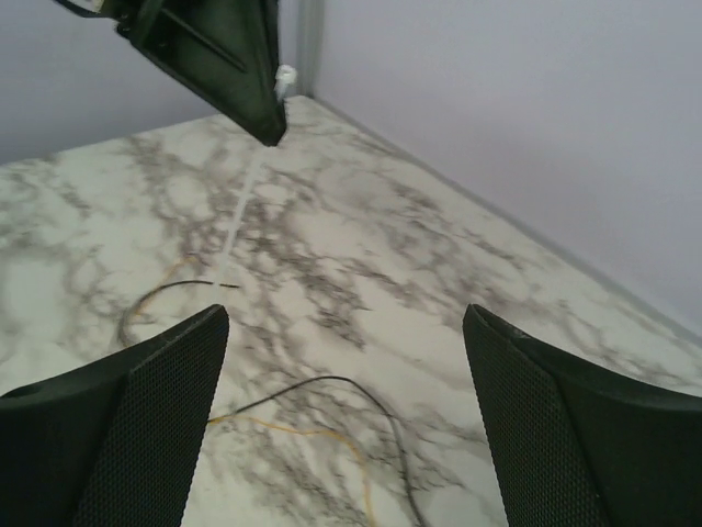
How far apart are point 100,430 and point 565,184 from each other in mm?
622

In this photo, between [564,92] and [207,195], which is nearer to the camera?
[564,92]

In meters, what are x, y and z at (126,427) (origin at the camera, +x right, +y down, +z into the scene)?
(-0.044, 0.032, 0.084)

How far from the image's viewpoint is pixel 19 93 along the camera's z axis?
60.6cm

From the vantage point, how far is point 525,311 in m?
0.503

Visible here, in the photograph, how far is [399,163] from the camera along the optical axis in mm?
722

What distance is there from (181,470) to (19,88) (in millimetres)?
718

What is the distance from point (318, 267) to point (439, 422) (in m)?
0.225

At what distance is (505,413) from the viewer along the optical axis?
11.3cm

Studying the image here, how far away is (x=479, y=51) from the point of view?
602 millimetres

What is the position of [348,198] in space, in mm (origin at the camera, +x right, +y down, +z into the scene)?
(-7, -99, 631)

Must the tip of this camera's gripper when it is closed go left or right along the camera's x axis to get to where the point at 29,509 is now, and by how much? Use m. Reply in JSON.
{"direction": "left", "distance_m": 0.042}

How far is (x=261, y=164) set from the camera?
0.676 m

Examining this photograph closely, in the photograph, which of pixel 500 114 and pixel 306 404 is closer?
pixel 306 404

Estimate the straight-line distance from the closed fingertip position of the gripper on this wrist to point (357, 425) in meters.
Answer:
0.262

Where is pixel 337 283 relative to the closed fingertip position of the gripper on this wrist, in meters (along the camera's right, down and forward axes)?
(-0.013, 0.003, 0.354)

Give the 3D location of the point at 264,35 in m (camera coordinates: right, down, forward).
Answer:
(-0.043, -0.111, 0.207)

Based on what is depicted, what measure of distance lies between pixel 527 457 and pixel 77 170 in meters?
0.697

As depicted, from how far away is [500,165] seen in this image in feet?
2.119

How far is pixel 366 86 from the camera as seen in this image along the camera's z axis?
795 mm

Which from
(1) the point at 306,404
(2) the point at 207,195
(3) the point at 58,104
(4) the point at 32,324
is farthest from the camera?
(3) the point at 58,104

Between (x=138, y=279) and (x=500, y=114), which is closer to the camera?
(x=138, y=279)

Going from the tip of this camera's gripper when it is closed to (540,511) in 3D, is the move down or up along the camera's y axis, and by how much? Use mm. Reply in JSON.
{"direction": "down", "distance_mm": 35}

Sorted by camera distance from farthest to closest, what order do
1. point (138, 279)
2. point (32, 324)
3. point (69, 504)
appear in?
point (138, 279), point (32, 324), point (69, 504)

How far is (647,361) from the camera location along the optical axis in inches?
18.38

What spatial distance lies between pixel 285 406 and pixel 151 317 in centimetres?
17.2

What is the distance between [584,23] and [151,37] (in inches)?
19.49
